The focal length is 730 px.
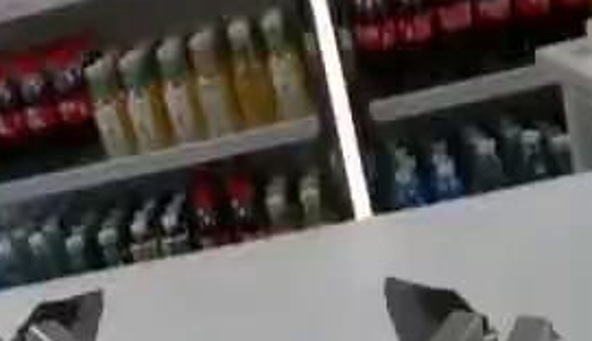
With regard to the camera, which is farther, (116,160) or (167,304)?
(116,160)

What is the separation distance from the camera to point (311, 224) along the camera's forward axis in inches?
56.79

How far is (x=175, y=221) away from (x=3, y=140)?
39.2 cm

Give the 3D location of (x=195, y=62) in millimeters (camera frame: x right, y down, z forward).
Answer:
(-199, -211, 1399)

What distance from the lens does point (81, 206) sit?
165.2 centimetres

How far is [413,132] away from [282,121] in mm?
318

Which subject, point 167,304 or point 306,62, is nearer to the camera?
point 167,304

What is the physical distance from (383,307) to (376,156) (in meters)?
0.835

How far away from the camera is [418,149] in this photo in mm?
1528

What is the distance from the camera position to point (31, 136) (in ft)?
4.709

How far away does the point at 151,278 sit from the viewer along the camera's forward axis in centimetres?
62.7

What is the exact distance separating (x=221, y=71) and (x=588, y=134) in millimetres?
652

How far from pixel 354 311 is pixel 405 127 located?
109.6 centimetres

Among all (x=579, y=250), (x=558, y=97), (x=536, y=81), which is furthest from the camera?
(x=558, y=97)

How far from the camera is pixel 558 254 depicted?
522mm

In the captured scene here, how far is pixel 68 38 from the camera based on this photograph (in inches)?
64.36

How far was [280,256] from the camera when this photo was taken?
61.2 centimetres

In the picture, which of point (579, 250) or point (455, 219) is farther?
point (455, 219)

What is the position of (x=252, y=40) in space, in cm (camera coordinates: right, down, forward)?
(-8.7, -24.9, 138.6)

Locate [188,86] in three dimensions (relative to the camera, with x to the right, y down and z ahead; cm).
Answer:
(-21.1, -16.3, 139.3)

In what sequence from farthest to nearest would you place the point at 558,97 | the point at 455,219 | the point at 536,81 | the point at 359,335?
1. the point at 558,97
2. the point at 536,81
3. the point at 455,219
4. the point at 359,335

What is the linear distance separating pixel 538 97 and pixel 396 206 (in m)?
0.407

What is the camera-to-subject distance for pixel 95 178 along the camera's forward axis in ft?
4.660
